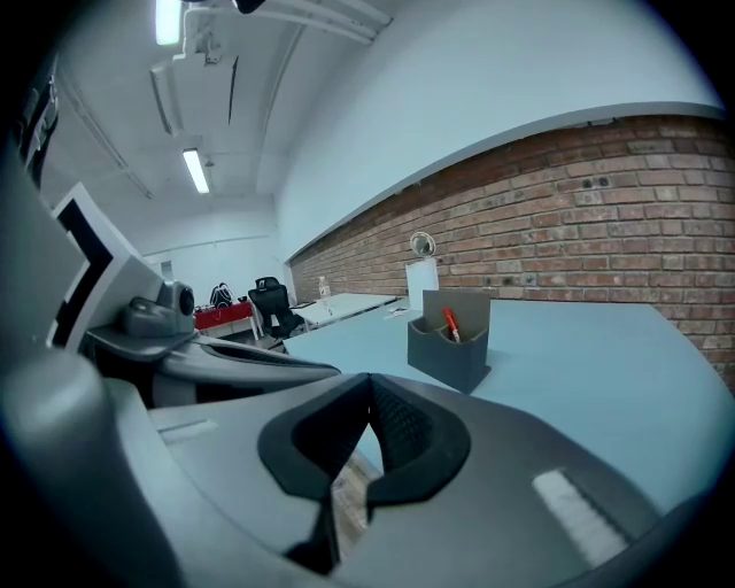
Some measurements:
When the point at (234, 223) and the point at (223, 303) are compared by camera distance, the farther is the point at (234, 223).
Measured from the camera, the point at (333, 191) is 1.4 m away.
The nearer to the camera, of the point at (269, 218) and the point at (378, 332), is the point at (378, 332).
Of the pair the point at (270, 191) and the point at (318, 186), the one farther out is the point at (270, 191).
